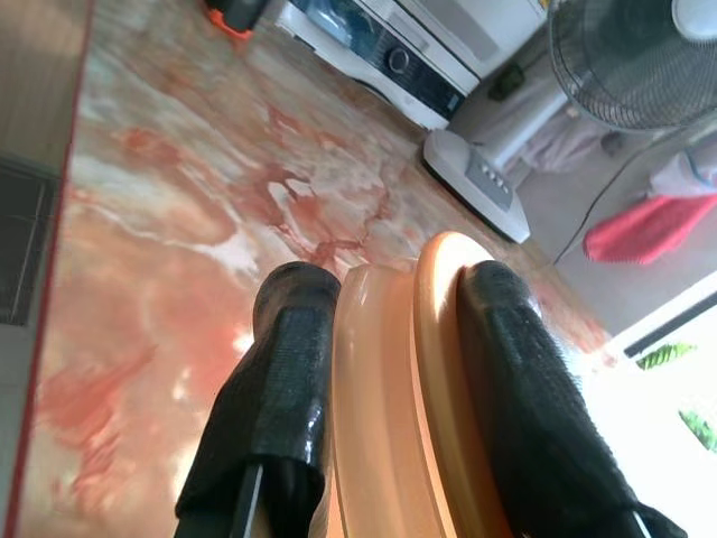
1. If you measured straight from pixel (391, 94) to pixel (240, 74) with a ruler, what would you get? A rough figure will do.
About 28 inches apart.
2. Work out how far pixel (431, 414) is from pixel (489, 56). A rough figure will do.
Somewhere around 48 inches.
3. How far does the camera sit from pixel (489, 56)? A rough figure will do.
Pixel (489, 56) sits about 44 inches away.
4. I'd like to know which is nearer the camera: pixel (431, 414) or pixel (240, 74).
Pixel (431, 414), I think.
